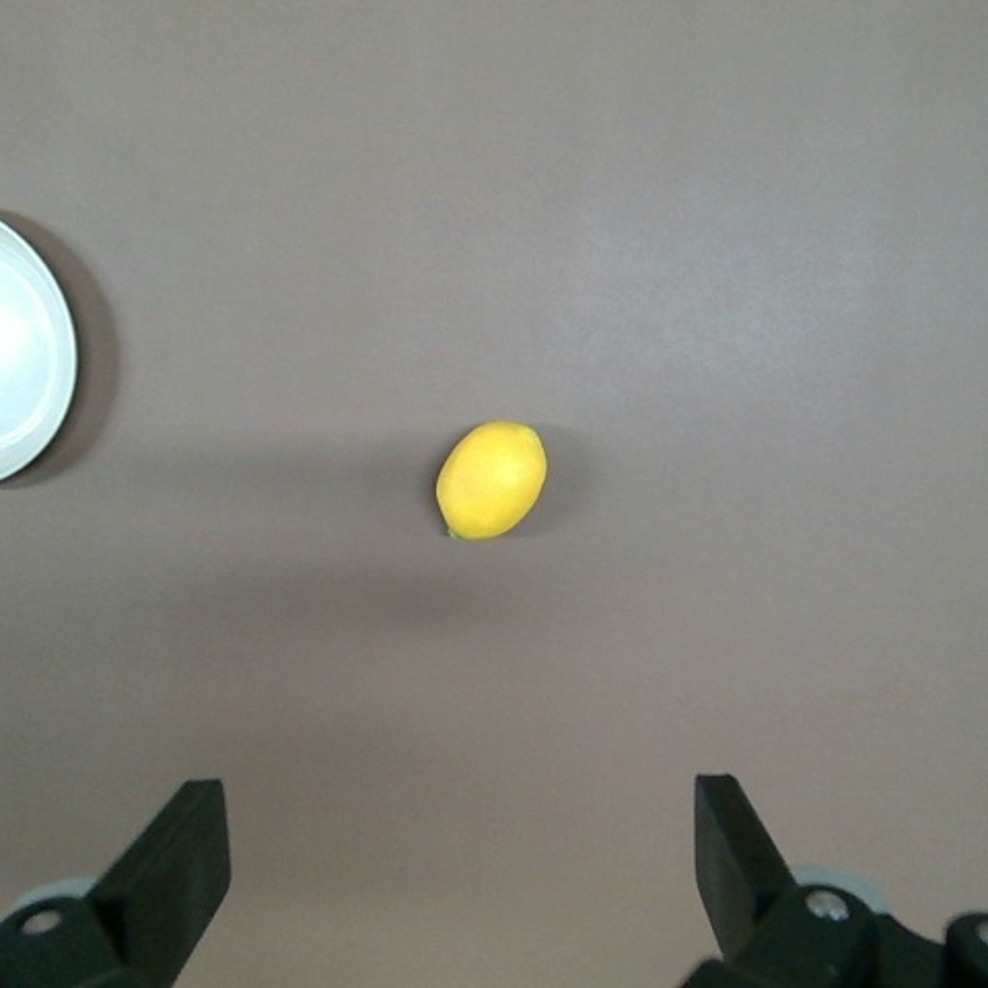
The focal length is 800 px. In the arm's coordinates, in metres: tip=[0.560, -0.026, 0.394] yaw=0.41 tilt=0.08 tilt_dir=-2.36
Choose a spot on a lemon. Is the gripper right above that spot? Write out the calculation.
Lemon: pixel (495, 472)
Going straight down, the gripper lands at: (532, 510)
Gap right in the image ≈ -0.022 m
Gap up in the image ≈ 0.027 m
Image right, in the arm's axes = (cos(yaw), sin(yaw)) = (cos(0.41), sin(0.41)) = (0.917, 0.399)
Image up, in the arm's axes = (-sin(yaw), cos(yaw)) = (-0.399, 0.917)
Move = gap right * image right + gap up * image up = -0.022 * (0.917, 0.399) + 0.027 * (-0.399, 0.917) = (-0.031, 0.016) m
Target = tip + move = (0.560, -0.026) + (-0.031, 0.016) = (0.529, -0.010) m
Length of the move = sqrt((-0.031)^2 + 0.016^2) = 0.035 m
Lined up (within 0.02 m)? 0.035 >= 0.02, so no
